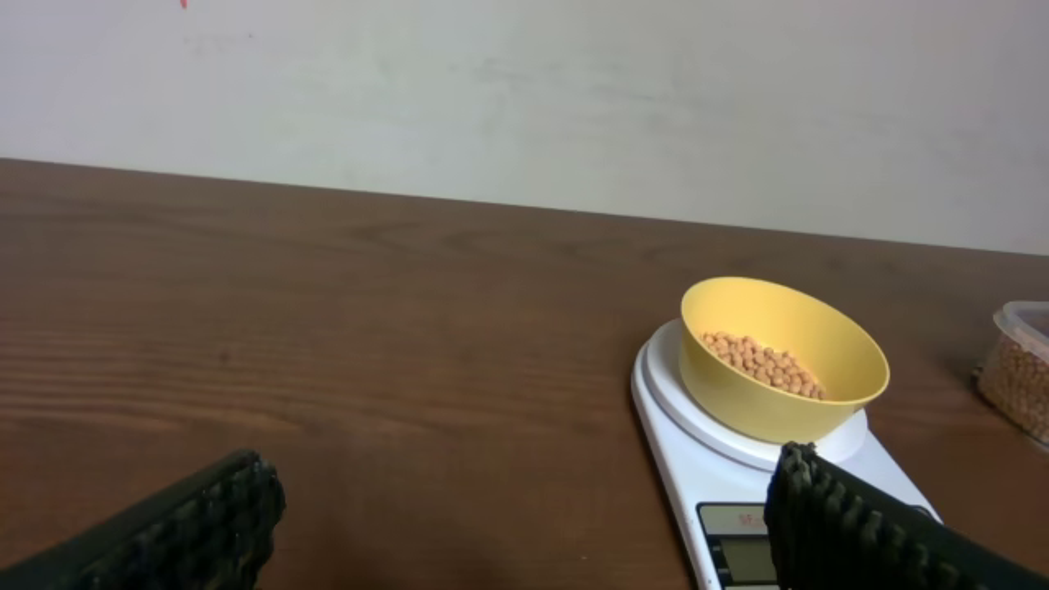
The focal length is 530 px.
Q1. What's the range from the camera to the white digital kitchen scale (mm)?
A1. 289 mm

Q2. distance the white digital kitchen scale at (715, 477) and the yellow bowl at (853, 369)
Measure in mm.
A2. 113 mm

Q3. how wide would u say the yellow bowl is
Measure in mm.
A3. 111 mm

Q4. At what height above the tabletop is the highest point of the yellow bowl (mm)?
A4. 79 mm

